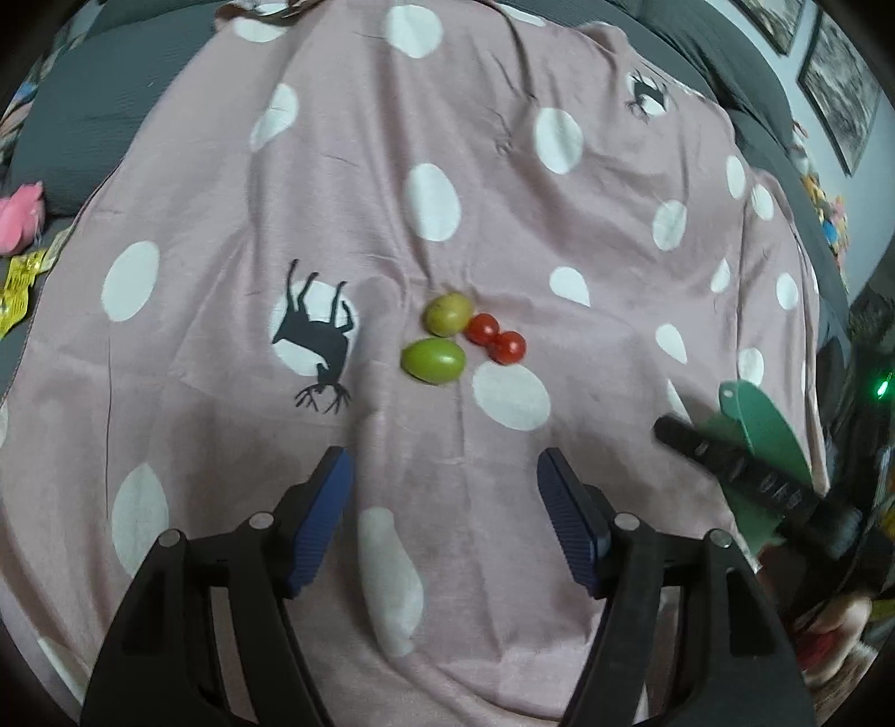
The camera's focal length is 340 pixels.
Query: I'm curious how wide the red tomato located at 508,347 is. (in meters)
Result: 0.030 m
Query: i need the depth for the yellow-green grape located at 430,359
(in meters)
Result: 0.237 m
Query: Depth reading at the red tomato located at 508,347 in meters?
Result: 0.279 m
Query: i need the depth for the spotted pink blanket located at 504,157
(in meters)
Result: 0.299 m
